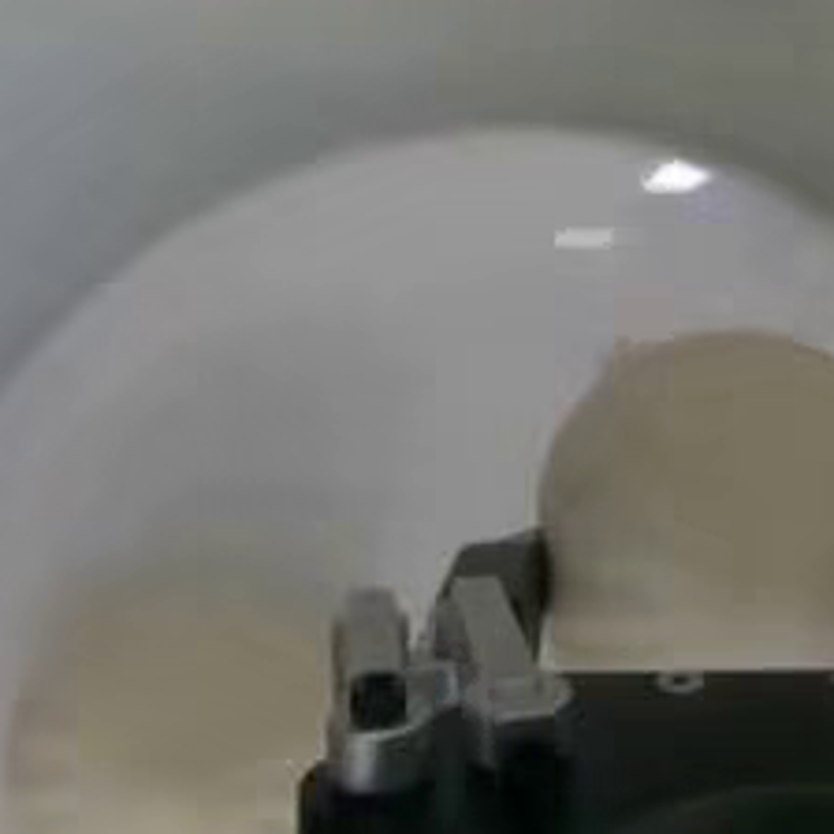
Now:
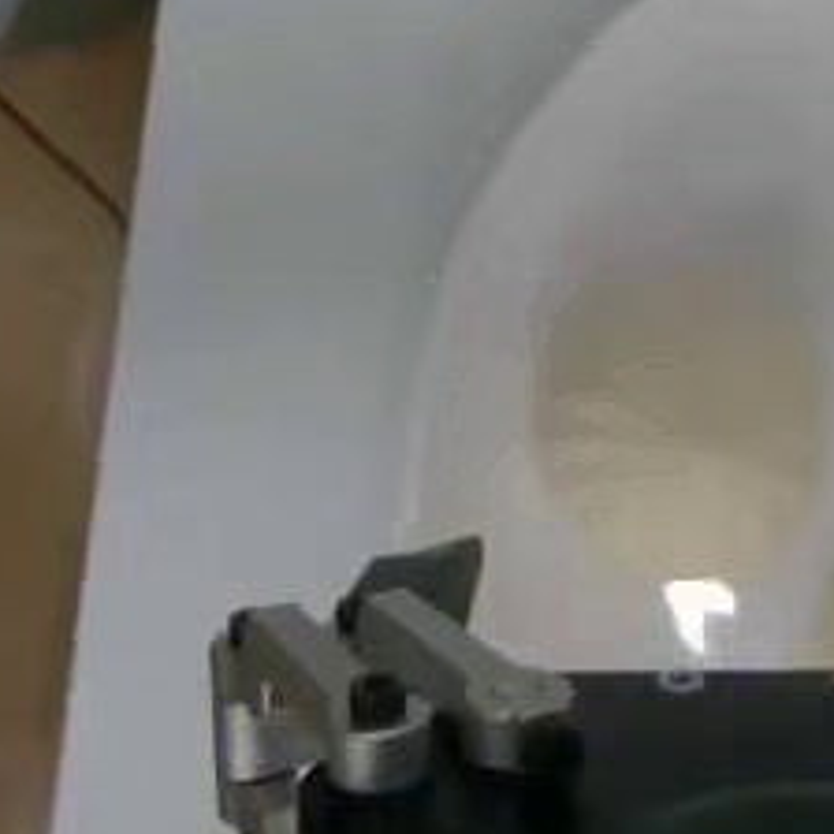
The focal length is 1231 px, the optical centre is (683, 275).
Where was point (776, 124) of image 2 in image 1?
[281, 397]
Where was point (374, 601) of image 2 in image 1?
on the gripper
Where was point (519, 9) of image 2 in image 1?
out of view
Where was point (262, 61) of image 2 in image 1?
out of view
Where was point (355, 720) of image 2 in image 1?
on the gripper
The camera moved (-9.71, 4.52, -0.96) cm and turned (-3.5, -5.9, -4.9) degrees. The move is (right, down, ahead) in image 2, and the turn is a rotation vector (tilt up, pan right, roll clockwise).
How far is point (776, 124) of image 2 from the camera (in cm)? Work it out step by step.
Same point in image 1: (281, 397)
Lens distortion: small
Corrected for the turn = (281, 397) rotated by (3.5, 5.9, 4.9) degrees = (413, 291)
Shift in x = 413 - 776 = -363 px
Pixels from centre = 413 - 683 = -270 px
Depth = (focal length · move right - pixels from centre · move ahead) / shift = (1231 · (-9.71) - (-270) · (-0.96)) / (-363) = (-11953.01 - 259.2) / (-363) = -12212.21 / (-363) = 33.6 cm
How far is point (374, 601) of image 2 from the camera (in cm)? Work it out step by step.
Same point in image 1: it moves with the camera, so can't triangulate
Depth ≈ 18.0 cm
